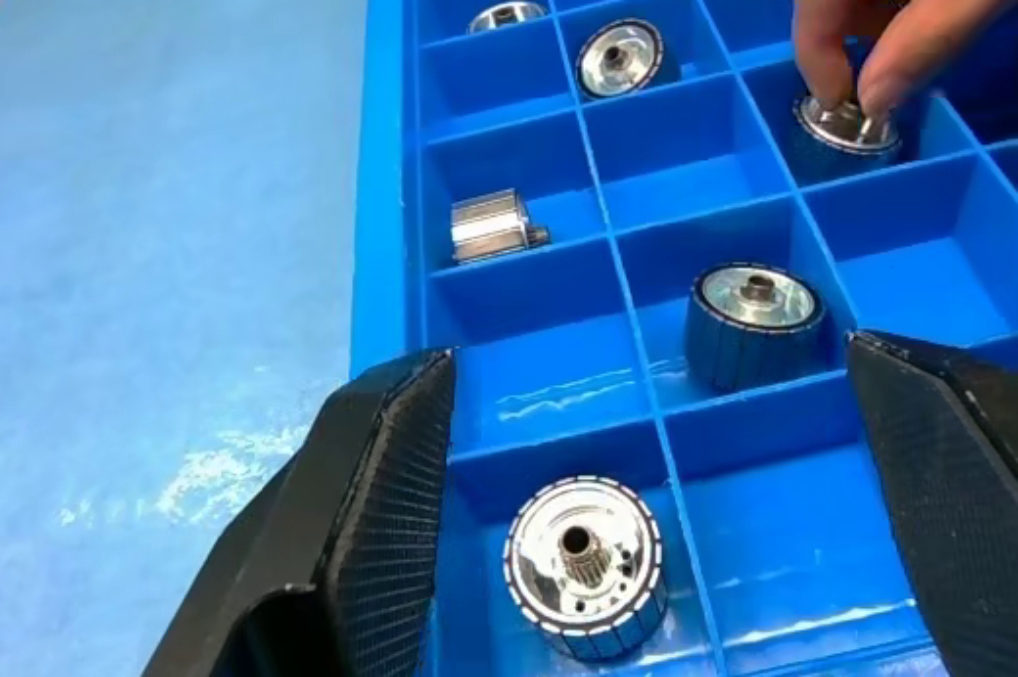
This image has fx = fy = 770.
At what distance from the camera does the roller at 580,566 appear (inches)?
6.4
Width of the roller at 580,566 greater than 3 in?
No.
